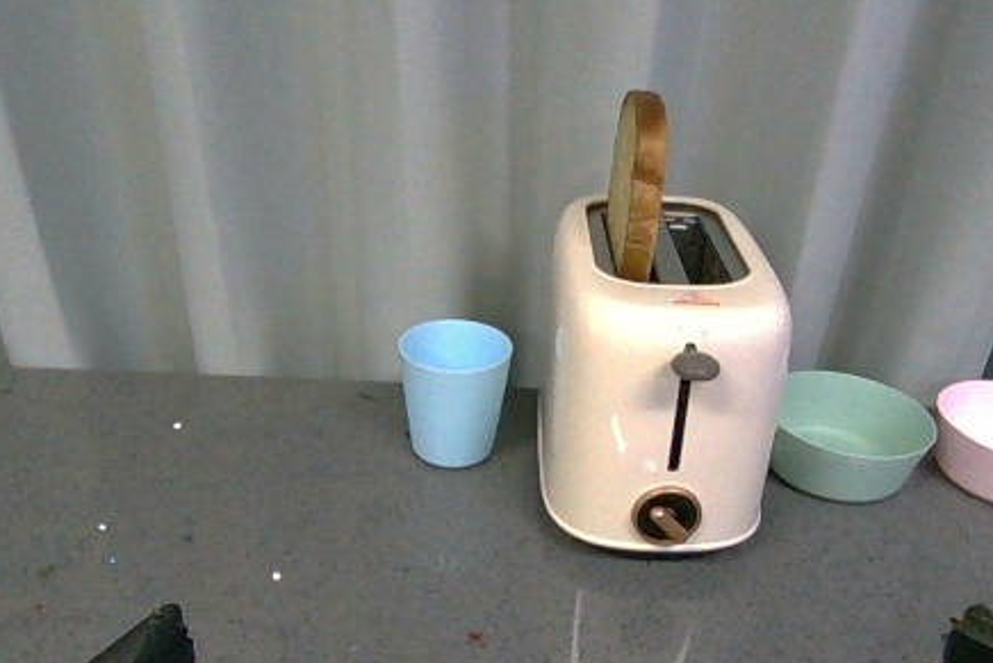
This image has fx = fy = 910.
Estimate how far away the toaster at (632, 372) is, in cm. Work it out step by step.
True size ≈ 13.0 cm
Opposite edges: (550, 365), (781, 385)
Size in pixels = √((781 - 550)² + (385 - 365)²) = 232 px
Depth = focal length · true size / size in pixels = 910 · 13.0 / 232 = 51.0 cm
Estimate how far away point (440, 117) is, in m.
0.636
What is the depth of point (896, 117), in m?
0.646
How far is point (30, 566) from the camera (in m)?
0.537
